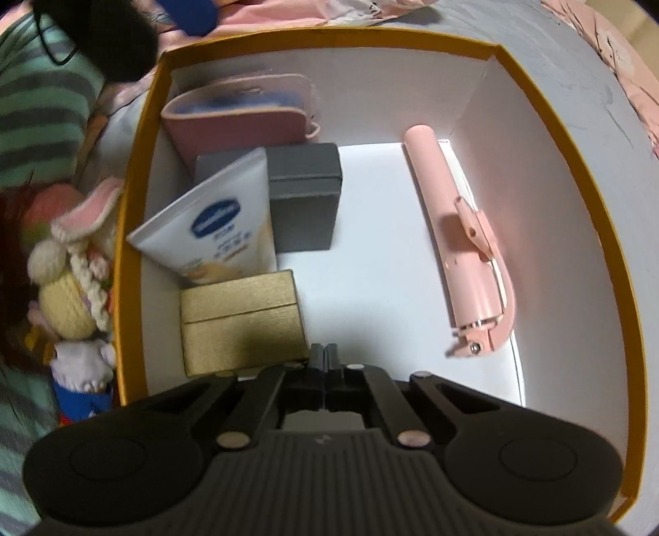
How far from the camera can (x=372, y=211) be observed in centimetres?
22.1

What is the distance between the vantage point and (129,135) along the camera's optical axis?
232 mm

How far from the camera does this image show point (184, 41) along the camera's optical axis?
250 millimetres

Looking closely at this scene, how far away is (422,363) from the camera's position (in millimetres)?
191

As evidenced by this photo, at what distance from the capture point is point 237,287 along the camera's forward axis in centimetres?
15.0

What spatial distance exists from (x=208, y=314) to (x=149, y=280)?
0.118 ft

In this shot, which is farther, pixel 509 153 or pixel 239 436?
pixel 509 153

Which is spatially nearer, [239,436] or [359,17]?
[239,436]

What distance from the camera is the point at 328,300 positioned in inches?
7.94

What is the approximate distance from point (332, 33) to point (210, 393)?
193 mm

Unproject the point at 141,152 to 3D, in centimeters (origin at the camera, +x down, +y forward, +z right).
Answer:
(-5.8, 11.6, -8.4)

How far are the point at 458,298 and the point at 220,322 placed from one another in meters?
0.145

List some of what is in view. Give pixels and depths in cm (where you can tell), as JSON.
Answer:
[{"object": "gold box", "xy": [243, 325], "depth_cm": 14.5}, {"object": "grey box", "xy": [304, 198], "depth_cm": 14.8}, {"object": "pink pouch", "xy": [243, 111]}, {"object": "white cream tube", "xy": [222, 222]}, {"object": "pink selfie stick", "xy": [465, 243], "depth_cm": 18.8}]

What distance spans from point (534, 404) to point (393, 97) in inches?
9.62

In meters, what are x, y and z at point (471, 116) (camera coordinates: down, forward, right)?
(-0.128, 0.199, 0.118)

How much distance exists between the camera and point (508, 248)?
19.1 cm

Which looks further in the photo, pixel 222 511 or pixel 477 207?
pixel 477 207

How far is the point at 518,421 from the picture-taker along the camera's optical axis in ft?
0.180
